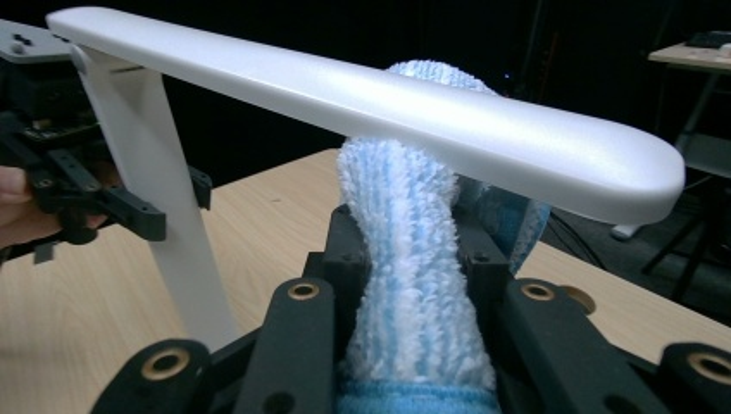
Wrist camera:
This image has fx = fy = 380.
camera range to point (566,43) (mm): 1816
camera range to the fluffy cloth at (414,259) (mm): 75
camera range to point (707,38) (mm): 1341
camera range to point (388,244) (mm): 78
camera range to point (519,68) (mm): 1996
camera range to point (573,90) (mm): 1835
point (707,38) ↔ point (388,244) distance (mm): 1862
